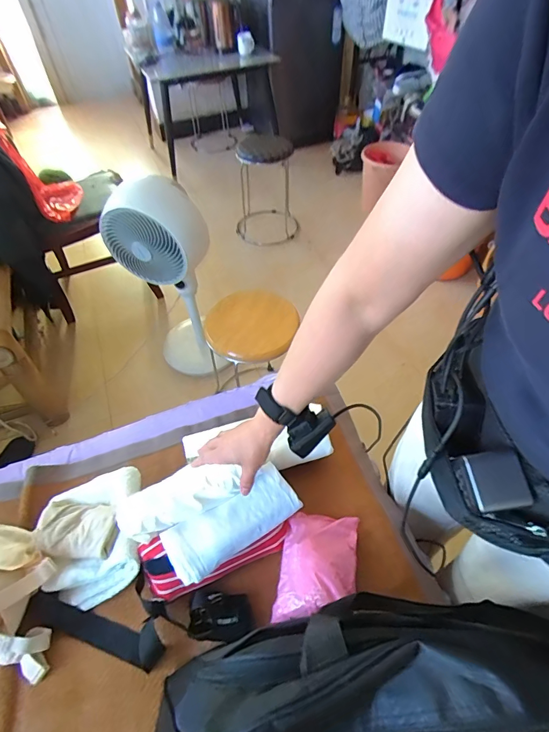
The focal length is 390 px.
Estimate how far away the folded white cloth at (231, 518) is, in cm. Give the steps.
Edges: (171, 565), (291, 486)
Actual size ≈ 23.1 cm
Apparent size = √((291 - 171)² + (565 - 486)²) = 144 px
Distance = focal length · actual size / apparent size = 390 · 23.1 / 144 = 62.6 cm
